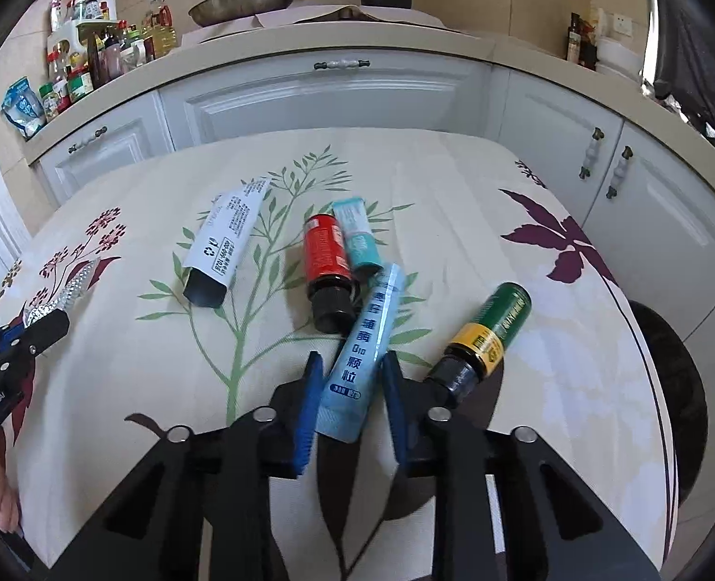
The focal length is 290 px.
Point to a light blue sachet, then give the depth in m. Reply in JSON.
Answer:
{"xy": [360, 356], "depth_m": 0.120}

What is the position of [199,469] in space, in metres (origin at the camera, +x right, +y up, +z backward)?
(-0.044, -0.050, -0.060)

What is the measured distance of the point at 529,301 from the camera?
0.127 meters

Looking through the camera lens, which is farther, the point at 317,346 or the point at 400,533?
the point at 317,346

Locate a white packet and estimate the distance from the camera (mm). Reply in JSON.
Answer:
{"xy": [225, 246], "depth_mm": 145}

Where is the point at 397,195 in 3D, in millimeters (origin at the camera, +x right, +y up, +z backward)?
(33, 77, -223)

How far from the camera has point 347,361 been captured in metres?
0.119

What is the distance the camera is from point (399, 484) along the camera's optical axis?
9.3 cm

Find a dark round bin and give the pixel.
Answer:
(673, 403)

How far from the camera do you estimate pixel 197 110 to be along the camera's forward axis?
445mm

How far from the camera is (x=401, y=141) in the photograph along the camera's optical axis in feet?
1.016

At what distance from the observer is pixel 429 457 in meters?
0.065

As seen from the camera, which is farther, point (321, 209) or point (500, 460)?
point (321, 209)

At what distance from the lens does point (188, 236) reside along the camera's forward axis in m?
0.194

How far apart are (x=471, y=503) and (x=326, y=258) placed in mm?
124

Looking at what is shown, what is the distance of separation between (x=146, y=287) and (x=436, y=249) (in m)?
0.199

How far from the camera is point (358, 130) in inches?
13.33

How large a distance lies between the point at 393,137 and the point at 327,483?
13.91 inches

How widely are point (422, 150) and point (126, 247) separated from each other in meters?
0.320

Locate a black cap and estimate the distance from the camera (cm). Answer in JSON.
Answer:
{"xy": [333, 308], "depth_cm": 12.9}

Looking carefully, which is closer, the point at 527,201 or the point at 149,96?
the point at 527,201

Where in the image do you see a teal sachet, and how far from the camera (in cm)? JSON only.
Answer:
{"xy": [360, 235], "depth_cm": 16.9}
